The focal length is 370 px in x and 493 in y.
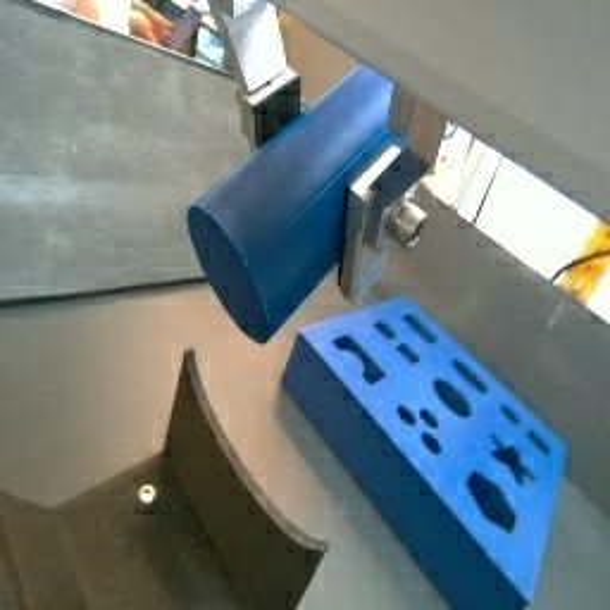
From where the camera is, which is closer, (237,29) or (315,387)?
(237,29)

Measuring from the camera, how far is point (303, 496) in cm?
29.2

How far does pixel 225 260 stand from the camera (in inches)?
4.41

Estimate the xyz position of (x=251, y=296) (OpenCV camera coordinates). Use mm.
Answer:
(-14, -2, 110)

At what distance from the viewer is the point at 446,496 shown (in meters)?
0.277

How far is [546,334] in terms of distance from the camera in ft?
1.588

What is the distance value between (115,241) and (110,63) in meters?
0.146

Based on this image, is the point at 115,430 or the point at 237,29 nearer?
the point at 237,29

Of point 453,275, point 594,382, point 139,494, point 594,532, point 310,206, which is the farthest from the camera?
point 453,275

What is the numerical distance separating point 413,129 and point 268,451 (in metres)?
0.249

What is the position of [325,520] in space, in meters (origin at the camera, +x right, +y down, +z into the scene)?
(0.021, 0.124, 0.284)

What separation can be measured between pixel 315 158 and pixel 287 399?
266mm

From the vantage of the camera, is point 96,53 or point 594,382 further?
point 594,382

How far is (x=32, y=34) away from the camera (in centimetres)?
33.3

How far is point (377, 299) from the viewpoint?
60.3 centimetres

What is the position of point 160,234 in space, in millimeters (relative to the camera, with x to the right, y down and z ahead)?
(-148, -57, 399)

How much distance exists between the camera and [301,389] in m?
0.357

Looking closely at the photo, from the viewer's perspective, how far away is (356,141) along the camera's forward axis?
0.396 ft

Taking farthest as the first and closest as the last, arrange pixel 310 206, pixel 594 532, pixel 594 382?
pixel 594 382 > pixel 594 532 > pixel 310 206

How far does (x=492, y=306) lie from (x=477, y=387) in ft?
0.406

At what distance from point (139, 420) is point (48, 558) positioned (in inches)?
3.97

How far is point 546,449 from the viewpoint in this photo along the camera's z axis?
394 millimetres

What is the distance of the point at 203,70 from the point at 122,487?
40.1cm
